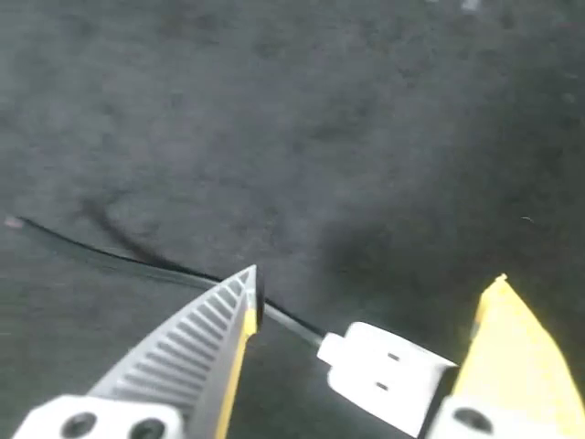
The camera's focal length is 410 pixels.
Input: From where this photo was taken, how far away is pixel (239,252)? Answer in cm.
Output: Approximately 17.2 cm.
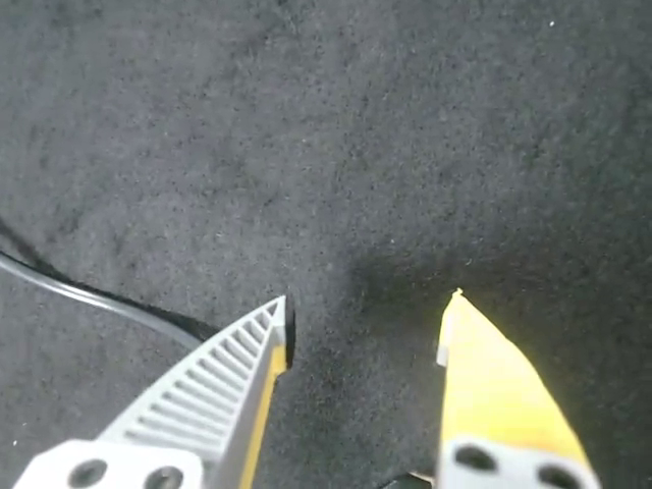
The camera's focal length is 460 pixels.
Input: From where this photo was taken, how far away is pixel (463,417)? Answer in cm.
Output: Approximately 8.3 cm.
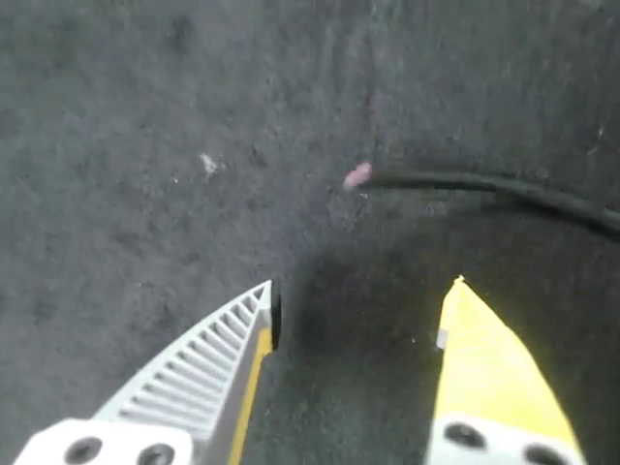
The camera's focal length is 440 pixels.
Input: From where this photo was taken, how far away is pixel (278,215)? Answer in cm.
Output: Approximately 14.0 cm.
